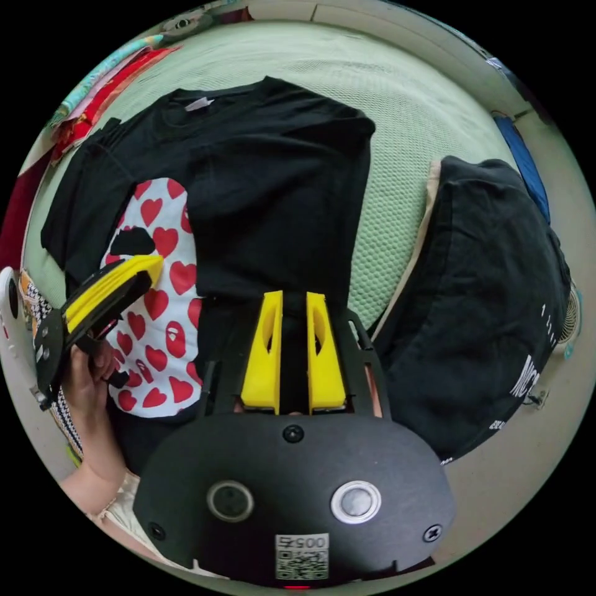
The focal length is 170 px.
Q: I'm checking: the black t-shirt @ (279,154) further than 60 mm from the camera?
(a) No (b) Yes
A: (b)
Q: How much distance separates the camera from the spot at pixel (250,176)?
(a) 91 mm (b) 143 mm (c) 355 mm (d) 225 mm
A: (b)
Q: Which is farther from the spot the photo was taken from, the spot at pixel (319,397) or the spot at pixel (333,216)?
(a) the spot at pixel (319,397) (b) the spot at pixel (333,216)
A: (b)
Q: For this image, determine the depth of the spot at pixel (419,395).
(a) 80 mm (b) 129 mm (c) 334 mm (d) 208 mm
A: (a)
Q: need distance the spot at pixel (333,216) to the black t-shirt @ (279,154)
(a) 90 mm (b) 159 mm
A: (a)
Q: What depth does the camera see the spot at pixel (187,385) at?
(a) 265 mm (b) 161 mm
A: (b)
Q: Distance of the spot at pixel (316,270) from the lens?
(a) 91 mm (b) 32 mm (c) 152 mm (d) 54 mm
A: (c)
